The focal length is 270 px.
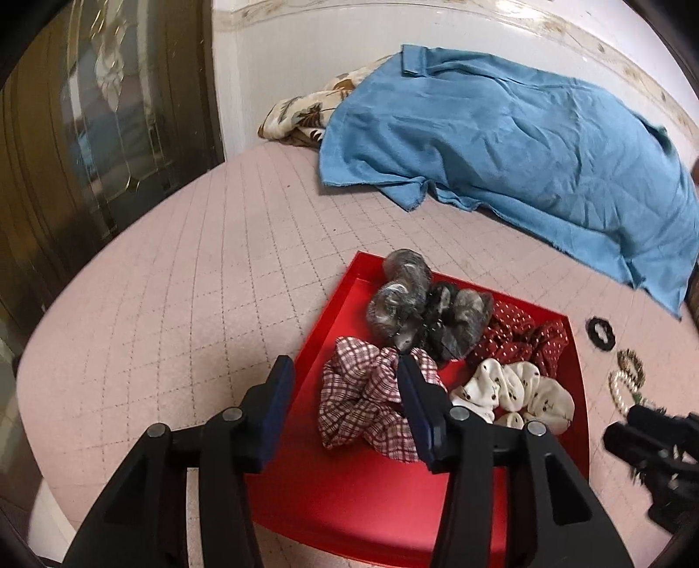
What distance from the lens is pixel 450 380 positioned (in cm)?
19.4

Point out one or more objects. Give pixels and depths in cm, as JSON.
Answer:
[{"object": "patterned fabric", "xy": [302, 114], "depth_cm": 51.2}, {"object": "red tray", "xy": [350, 494], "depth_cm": 13.3}, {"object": "blue cloth", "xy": [524, 140], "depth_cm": 34.4}]

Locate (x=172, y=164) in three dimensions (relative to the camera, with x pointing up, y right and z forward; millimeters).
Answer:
(444, -602, 705)

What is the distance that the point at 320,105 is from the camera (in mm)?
504

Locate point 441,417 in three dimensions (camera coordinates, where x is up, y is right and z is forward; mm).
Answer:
(-39, 29, 74)

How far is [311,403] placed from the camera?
0.178 m

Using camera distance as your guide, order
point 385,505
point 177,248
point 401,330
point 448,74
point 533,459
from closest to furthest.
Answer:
point 533,459 → point 385,505 → point 401,330 → point 177,248 → point 448,74

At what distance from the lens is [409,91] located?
0.466 m

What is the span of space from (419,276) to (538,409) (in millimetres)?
138

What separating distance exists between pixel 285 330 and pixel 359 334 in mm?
65

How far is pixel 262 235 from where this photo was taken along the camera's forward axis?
13.23 inches

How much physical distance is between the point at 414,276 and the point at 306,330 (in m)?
0.102

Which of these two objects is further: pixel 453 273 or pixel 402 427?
pixel 453 273

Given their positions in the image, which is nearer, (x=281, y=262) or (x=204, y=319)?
(x=204, y=319)

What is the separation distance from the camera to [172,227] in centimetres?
35.9

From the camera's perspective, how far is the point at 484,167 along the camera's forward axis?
38.4 centimetres

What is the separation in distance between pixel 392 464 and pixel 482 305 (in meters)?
0.140

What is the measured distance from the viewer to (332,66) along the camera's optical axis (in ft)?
2.032
